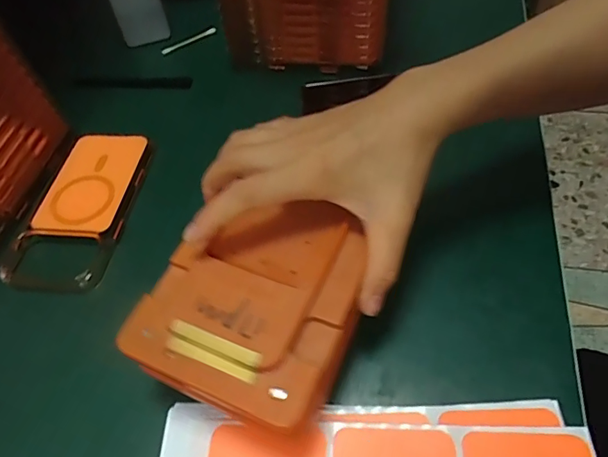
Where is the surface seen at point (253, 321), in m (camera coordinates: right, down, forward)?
(-0.027, 0.050, 0.250)

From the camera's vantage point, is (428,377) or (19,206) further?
(19,206)

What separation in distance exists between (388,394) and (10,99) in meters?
0.37

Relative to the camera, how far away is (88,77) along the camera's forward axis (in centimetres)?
52.2

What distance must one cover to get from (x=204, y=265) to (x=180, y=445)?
0.11 metres

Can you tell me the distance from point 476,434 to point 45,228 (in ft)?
1.16

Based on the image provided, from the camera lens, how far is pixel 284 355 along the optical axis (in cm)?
24.3

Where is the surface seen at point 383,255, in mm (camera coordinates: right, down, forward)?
(45, 15, 265)

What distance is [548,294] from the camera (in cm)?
32.8

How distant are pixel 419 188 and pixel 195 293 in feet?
0.46

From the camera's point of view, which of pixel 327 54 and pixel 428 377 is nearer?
pixel 428 377

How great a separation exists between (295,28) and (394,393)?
0.35 meters

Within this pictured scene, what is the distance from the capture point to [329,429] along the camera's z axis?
27.9cm

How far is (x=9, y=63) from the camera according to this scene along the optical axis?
0.39 metres

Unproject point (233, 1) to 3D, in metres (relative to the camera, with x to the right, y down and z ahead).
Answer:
(-0.069, -0.221, 0.455)

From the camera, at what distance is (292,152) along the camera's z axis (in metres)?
0.28

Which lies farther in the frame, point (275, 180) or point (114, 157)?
point (114, 157)

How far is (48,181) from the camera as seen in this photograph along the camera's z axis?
43.2cm

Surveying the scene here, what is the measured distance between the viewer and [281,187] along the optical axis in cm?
26.6

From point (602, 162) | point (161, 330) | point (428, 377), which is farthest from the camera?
point (602, 162)

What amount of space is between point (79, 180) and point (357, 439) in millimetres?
318

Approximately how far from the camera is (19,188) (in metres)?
0.40

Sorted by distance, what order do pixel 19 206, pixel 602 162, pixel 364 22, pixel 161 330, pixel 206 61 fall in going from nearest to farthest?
1. pixel 161 330
2. pixel 19 206
3. pixel 364 22
4. pixel 206 61
5. pixel 602 162
